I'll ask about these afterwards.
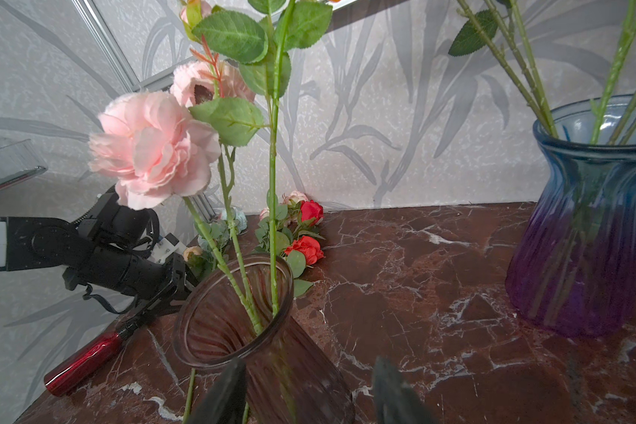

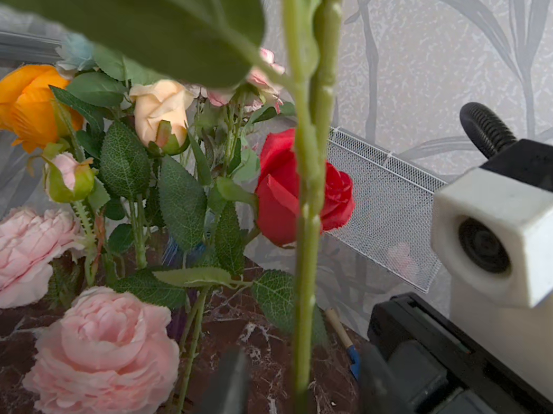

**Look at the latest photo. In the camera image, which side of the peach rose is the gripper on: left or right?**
right

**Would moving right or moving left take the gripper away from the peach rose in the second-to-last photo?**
right

